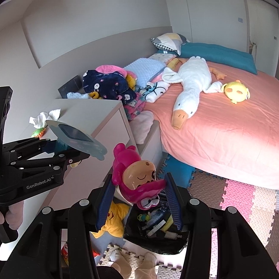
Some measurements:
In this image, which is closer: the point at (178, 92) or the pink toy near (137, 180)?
pink toy near (137, 180)
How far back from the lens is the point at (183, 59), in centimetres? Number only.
131.0
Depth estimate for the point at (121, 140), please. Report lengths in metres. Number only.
0.476
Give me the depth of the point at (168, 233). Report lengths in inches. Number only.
25.6
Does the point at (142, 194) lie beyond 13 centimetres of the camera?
no
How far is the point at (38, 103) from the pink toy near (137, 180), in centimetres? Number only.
73.0
